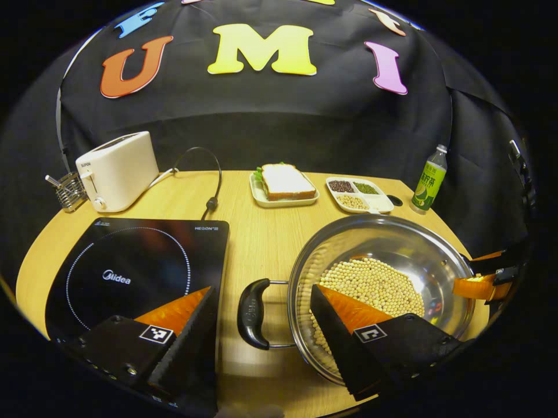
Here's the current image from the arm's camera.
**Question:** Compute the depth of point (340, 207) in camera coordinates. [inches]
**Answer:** 15 in or so.

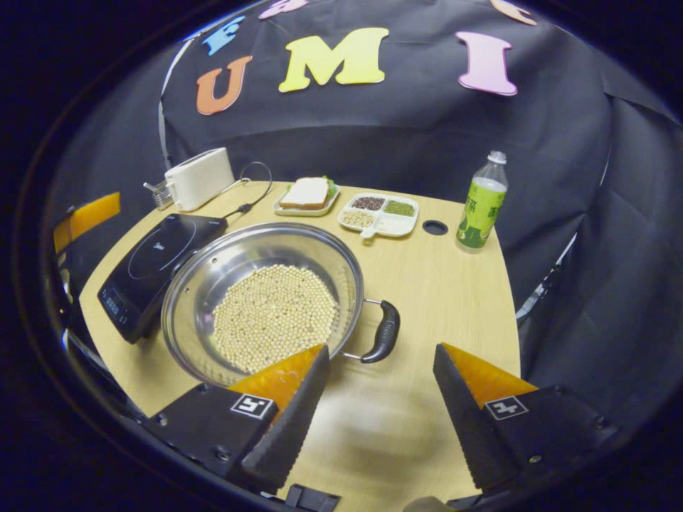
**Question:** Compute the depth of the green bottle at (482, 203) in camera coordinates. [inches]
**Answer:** 13 in or so.

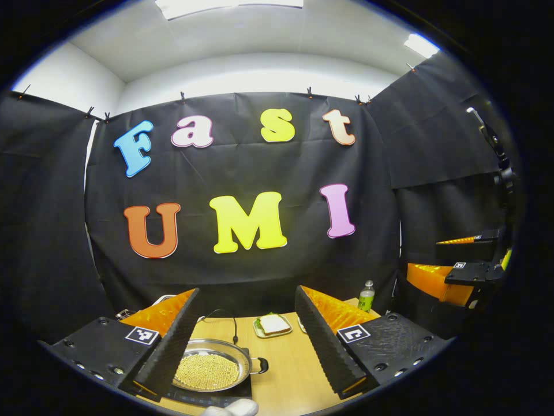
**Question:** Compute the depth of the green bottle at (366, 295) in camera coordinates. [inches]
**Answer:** 22 in or so.

